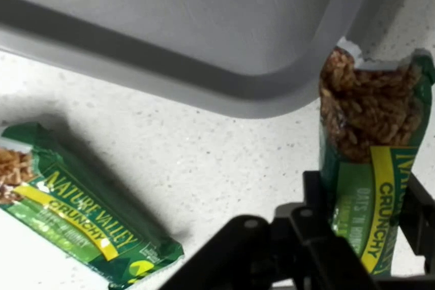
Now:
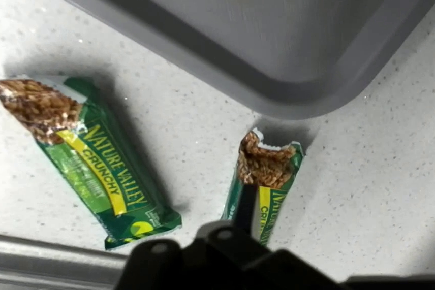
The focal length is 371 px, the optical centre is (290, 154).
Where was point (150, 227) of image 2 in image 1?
[150, 264]
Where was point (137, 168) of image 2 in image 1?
[117, 206]
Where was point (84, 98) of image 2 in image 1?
[29, 147]
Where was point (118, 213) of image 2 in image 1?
[110, 258]
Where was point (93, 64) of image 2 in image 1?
[37, 105]
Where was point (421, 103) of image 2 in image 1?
hidden
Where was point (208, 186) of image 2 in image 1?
[204, 206]
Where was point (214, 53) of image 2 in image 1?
[166, 61]
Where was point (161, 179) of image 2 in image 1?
[151, 210]
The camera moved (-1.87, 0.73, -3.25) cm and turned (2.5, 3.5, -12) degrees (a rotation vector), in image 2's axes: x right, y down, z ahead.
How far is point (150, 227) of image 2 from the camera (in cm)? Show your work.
Match in image 1: (150, 264)
Lens distortion: small
Corrected for the turn = (150, 264) rotated by (-2.5, -3.5, 12) degrees = (99, 250)
Shift in x = 99 - 150 = -51 px
Pixels from centre = 99 - 290 = -191 px
Depth = (focal length * move right - pixels from centre * move ahead) / shift = (371 * (-1.87) - (-191) * (-3.25)) / (-51) = (-693.77 - 620.75) / (-51) = -1314.52 / (-51) = 25.8 cm
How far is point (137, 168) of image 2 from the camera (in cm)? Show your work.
Match in image 1: (117, 206)
Lens distortion: small
Corrected for the turn = (117, 206) rotated by (-2.5, -3.5, 12) degrees = (79, 183)
Shift in x = 79 - 137 = -58 px
Pixels from centre = 79 - 290 = -211 px
Depth = (focal length * move right - pixels from centre * move ahead) / shift = (371 * (-1.87) - (-211) * (-3.25)) / (-58) = (-693.77 - 685.75) / (-58) = -1379.52 / (-58) = 23.8 cm
